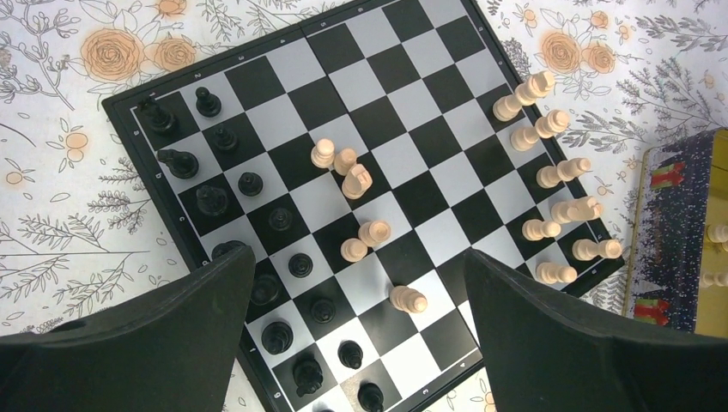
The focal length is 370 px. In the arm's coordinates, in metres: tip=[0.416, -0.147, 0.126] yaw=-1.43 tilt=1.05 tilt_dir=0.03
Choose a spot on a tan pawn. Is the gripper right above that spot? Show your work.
Tan pawn: pixel (375, 231)
Spot straight below the gripper: (332, 261)
Gap right in the image ≈ 0.022 m
Gap up in the image ≈ 0.018 m
Image right, in the arm's axes = (cos(yaw), sin(yaw)) = (cos(-1.43), sin(-1.43)) = (0.140, -0.990)
Image up, in the arm's axes = (-sin(yaw), cos(yaw)) = (0.990, 0.140)
Move = gap right × image right + gap up × image up = 0.022 × (0.140, -0.990) + 0.018 × (0.990, 0.140) = (0.021, -0.019) m
Goal = tip + move = (0.416, -0.147) + (0.021, -0.019) = (0.437, -0.166) m
Distance to move = √(0.021² + (-0.019)²) = 0.028 m
Lined up (within 0.02 m)? 0.028 ≥ 0.02, so no
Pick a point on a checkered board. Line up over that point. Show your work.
Checkered board: pixel (383, 77)
Spot straight below the gripper: (332, 261)
Gap right in the image ≈ 0.033 m
Gap up in the image ≈ 0.135 m
Image right, in the arm's axes = (cos(yaw), sin(yaw)) = (cos(-1.43), sin(-1.43)) = (0.140, -0.990)
Image up, in the arm's axes = (-sin(yaw), cos(yaw)) = (0.990, 0.140)
Move = gap right × image right + gap up × image up = 0.033 × (0.140, -0.990) + 0.135 × (0.990, 0.140) = (0.138, -0.014) m
Goal = tip + move = (0.416, -0.147) + (0.138, -0.014) = (0.554, -0.161) m
Distance to move = √(0.138² + (-0.014)²) = 0.139 m
Lined up before moving (within 0.02 m)? 0.139 ≥ 0.02, so no
